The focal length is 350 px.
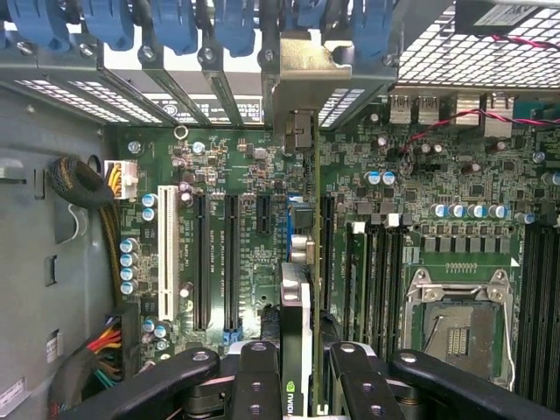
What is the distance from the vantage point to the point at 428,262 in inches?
9.22

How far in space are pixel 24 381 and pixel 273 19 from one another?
0.18 meters

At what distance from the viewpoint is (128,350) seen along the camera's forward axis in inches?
8.32

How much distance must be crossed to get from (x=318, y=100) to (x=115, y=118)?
12.7 centimetres

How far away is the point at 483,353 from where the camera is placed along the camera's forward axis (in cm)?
23.9

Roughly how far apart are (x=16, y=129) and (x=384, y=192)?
202 mm

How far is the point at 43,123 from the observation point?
0.16 m

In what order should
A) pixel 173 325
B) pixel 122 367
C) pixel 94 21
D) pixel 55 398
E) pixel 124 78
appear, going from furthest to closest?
1. pixel 173 325
2. pixel 122 367
3. pixel 55 398
4. pixel 124 78
5. pixel 94 21

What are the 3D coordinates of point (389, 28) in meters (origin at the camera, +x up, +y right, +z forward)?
(0.057, 0.034, 0.104)

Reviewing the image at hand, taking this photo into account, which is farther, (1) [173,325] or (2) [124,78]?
(1) [173,325]

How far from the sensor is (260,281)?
23.2 centimetres

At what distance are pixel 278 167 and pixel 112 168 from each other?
101 millimetres

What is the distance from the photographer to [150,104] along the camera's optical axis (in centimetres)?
17.0

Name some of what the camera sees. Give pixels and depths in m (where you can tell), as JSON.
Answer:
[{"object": "green motherboard", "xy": [255, 174], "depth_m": 0.228}, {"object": "blue clips", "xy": [174, 22], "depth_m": 0.102}, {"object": "gpu", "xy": [296, 297]}, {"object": "memory sockets", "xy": [375, 263], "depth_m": 0.232}]

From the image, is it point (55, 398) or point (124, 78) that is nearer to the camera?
point (124, 78)

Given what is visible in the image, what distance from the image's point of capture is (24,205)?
0.15m

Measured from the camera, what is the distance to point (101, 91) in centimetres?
14.2

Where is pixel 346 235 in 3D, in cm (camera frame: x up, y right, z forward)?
(-1.5, 4.5, 23.0)
